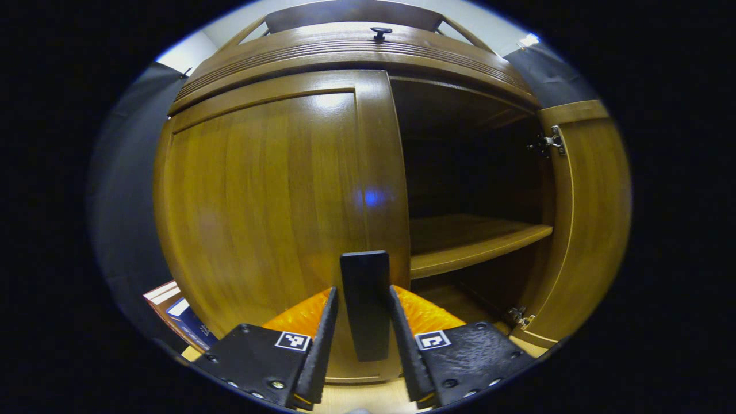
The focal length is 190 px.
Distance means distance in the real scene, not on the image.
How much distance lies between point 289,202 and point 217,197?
7.0 centimetres

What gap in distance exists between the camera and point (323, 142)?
126 mm

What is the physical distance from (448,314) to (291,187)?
14.1 cm

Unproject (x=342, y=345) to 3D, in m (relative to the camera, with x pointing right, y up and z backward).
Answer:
(-0.021, -0.154, -0.135)

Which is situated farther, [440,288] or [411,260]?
[440,288]

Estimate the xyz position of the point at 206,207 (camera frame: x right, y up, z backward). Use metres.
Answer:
(-0.138, 0.003, -0.118)

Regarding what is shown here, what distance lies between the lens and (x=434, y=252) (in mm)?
195

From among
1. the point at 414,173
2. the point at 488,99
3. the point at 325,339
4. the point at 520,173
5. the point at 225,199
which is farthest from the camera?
the point at 414,173

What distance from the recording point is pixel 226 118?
4.42 inches

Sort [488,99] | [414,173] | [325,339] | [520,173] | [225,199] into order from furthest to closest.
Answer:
1. [414,173]
2. [520,173]
3. [488,99]
4. [225,199]
5. [325,339]

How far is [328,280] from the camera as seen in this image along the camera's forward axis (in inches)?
5.31

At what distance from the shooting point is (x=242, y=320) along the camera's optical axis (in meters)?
0.13

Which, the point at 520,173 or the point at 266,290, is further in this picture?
the point at 520,173

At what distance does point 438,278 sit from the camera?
0.56 metres

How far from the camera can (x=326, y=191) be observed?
0.13 m

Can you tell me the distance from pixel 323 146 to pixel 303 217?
61 millimetres

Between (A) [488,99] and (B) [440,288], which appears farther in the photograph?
(B) [440,288]

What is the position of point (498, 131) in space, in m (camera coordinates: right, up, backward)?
(0.272, 0.179, -0.268)

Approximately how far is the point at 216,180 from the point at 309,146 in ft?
0.29

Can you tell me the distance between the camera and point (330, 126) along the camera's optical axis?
12.6cm

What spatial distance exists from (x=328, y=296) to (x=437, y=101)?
271 millimetres

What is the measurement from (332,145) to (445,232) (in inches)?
9.54

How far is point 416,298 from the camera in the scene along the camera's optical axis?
0.11m
